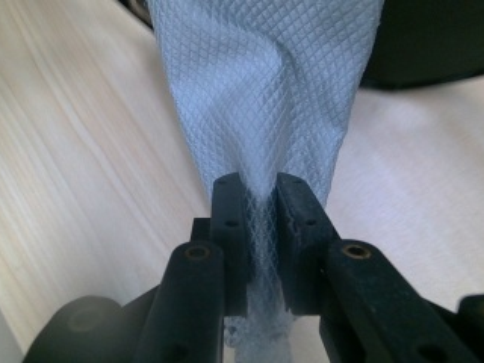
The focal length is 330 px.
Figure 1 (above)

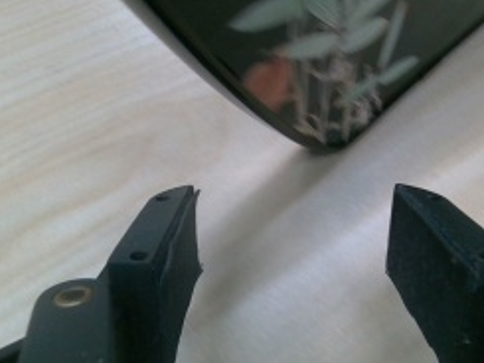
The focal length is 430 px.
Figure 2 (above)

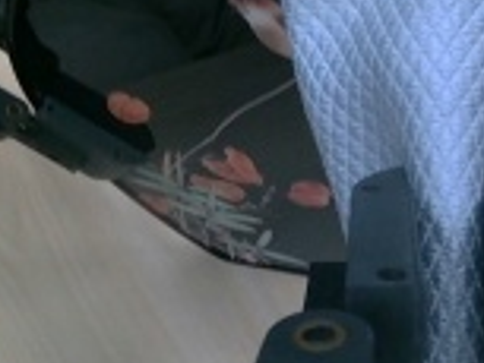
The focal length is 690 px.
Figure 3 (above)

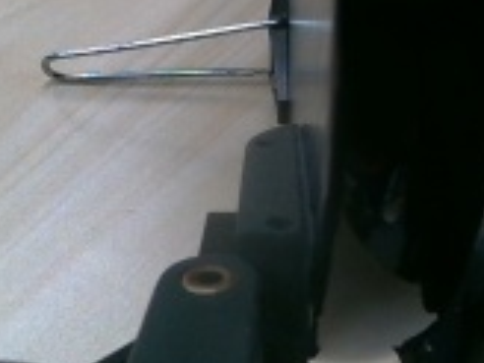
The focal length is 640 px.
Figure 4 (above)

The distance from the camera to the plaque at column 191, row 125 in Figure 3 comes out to 23.8 cm.
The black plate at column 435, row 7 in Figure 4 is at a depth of 4.7 cm.
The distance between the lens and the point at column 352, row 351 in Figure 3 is 6.6 cm.
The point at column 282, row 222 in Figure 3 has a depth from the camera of 27.9 cm.
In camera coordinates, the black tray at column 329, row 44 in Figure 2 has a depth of 10.6 cm.
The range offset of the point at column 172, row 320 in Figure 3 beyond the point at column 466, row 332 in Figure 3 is 23.8 cm.
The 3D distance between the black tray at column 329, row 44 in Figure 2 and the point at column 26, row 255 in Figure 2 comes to 10.3 cm.
